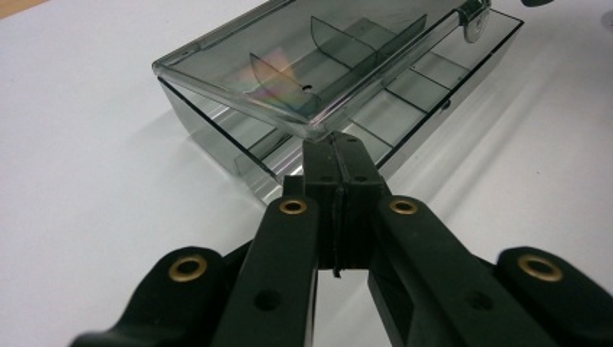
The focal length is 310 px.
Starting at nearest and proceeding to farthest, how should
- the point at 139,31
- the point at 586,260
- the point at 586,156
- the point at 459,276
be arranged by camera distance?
the point at 459,276 < the point at 586,260 < the point at 586,156 < the point at 139,31

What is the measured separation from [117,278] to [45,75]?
0.187 metres

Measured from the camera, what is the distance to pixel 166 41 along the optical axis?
26.1cm

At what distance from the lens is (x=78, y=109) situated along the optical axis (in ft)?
0.722

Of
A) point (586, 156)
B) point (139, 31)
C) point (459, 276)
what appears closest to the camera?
point (459, 276)

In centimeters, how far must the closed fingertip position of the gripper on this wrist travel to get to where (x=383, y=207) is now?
3.5

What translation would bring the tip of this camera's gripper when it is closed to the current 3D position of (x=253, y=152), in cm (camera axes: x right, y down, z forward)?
(-4.2, -1.5, 8.2)

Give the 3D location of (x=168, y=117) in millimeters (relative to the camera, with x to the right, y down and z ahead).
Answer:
(-94, -38, 213)

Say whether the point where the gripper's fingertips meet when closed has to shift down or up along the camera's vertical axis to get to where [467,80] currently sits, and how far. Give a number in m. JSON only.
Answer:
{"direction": "up", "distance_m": 0.051}

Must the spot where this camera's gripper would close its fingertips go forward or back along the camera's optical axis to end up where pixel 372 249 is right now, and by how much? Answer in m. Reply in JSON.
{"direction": "back", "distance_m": 0.025}

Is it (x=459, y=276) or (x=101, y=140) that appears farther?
(x=101, y=140)

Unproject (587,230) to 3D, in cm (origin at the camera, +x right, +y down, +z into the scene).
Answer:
(14.7, 3.0, 16.3)

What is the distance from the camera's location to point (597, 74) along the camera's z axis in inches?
8.91

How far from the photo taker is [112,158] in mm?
196

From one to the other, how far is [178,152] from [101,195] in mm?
49

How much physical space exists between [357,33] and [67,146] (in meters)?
0.226

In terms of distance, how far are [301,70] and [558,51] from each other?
20.1 centimetres

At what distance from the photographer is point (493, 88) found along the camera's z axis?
22.2cm

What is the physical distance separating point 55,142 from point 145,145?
0.200 ft

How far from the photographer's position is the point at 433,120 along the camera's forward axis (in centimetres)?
16.1

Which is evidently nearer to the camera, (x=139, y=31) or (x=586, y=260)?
(x=586, y=260)

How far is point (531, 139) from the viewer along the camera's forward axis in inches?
7.73

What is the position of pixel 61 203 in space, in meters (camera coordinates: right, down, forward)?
(-0.141, 0.017, 0.179)

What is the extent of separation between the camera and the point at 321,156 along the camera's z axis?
103 millimetres

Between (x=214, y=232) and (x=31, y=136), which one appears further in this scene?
(x=31, y=136)

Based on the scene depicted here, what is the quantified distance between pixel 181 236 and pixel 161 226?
0.55 inches

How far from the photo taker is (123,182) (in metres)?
0.186
